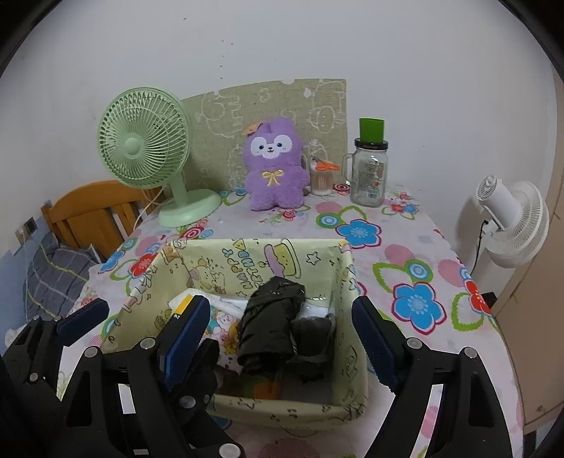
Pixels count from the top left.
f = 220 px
Which direction, right or left, would a camera pan that heads away from the green desk fan?
Right
Put a dot at the midpoint of the green desk fan and the green cap at (372, 130): is the green desk fan to the dot's right or left?
Left
If a visual-servo error is the green cap at (372, 130)'s pixel position minus the purple plush's, does the x part of that error point left or right?
Right
